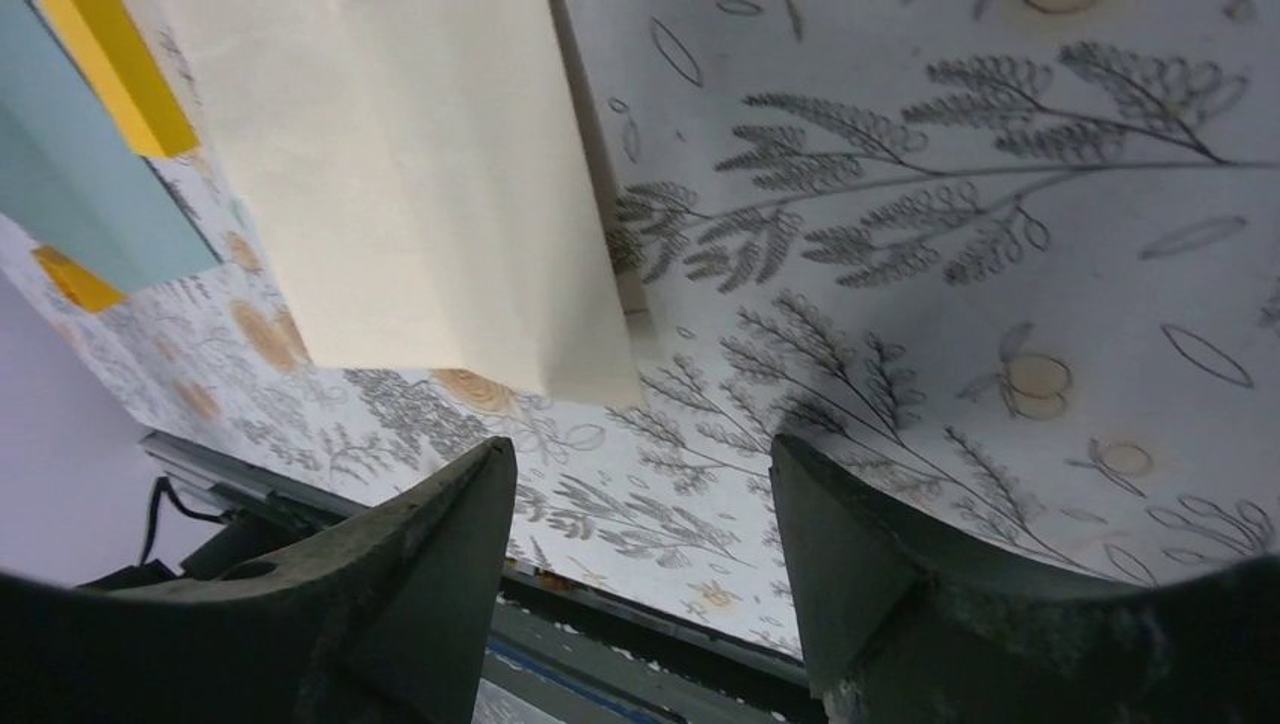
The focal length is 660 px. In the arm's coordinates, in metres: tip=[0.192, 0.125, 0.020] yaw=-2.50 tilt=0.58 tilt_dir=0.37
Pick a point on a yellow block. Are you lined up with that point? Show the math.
Yellow block: at (135, 79)
Where the gripper would land: (683, 401)
Error right in the image: about -0.193 m
Error up in the image: about 0.048 m
Image right, in the arm's axes = (cos(yaw), sin(yaw)) = (cos(-2.50), sin(-2.50)) = (-0.801, -0.598)
Image up, in the arm's axes = (-sin(yaw), cos(yaw)) = (0.598, -0.801)
Move = error right * image right + error up * image up = -0.193 * (-0.801, -0.598) + 0.048 * (0.598, -0.801) = (0.183, 0.077) m
Target = tip + move = (0.192, 0.125) + (0.183, 0.077) = (0.375, 0.202) m
Distance to move = sqrt(0.183^2 + 0.077^2) = 0.199 m
Lined up (within 0.02 m)? 0.199 >= 0.02, so no
